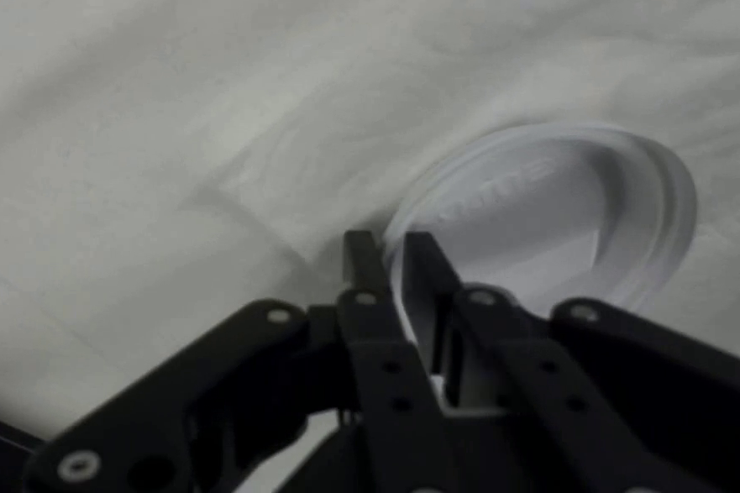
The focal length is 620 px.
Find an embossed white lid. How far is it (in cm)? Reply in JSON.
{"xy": [556, 208], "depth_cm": 17.7}
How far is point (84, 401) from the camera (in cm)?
20.2
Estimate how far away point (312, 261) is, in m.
0.180
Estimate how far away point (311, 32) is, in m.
0.143
